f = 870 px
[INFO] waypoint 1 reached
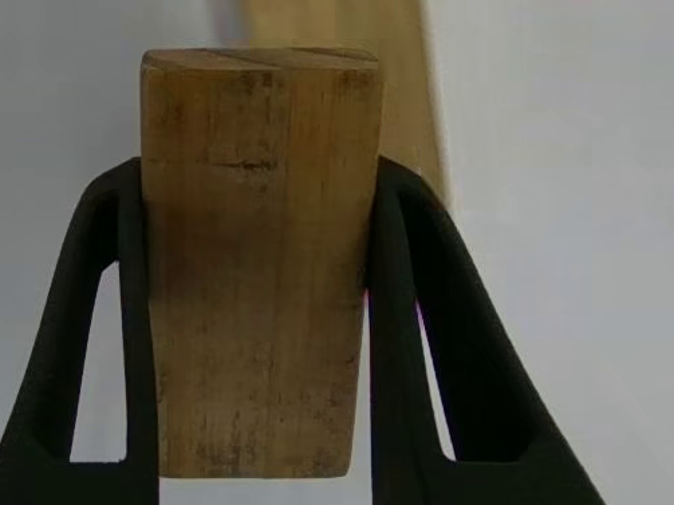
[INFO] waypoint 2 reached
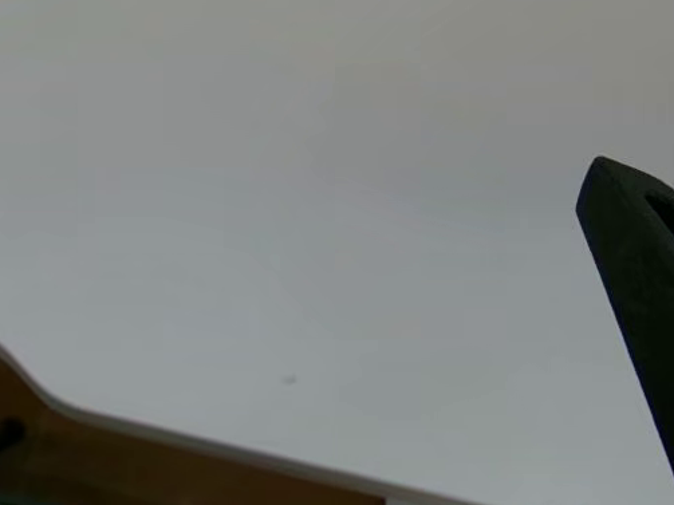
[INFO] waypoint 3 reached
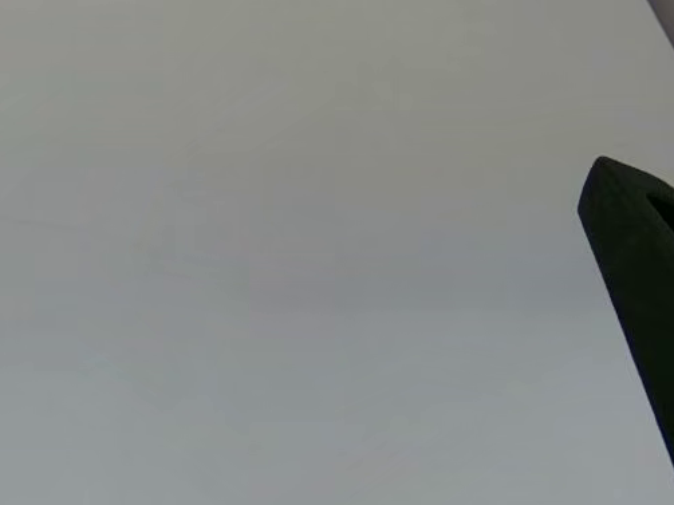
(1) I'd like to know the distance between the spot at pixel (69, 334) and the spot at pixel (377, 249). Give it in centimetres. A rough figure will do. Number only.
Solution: 14
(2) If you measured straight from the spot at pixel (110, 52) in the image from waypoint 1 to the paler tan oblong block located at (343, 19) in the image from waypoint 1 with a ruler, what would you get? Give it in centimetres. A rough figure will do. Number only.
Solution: 5
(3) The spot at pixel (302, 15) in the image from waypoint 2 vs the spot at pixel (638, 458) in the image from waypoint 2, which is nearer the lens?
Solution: spot at pixel (638, 458) in the image from waypoint 2
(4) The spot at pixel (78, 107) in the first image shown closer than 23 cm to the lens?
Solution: Yes.
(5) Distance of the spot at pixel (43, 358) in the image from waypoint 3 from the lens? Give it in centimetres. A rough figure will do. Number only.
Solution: 32
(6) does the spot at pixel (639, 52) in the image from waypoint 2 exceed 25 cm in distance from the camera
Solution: Yes.
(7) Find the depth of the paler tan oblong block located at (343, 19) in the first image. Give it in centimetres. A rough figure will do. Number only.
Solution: 17
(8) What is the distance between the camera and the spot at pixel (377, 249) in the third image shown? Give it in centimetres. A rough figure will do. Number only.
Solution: 39
